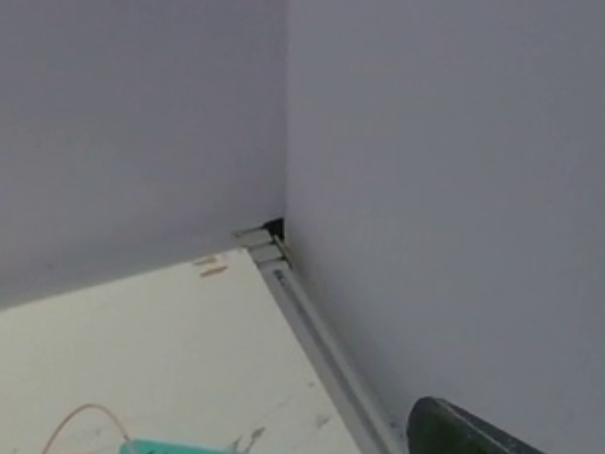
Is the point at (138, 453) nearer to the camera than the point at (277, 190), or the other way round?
The point at (138, 453)
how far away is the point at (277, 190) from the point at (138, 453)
370 millimeters
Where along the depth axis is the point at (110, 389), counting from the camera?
705 millimeters
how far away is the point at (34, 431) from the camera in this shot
664 millimeters
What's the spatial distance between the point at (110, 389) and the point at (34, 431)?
80 millimeters
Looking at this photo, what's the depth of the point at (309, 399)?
702 millimeters
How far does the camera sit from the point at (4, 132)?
714 millimeters
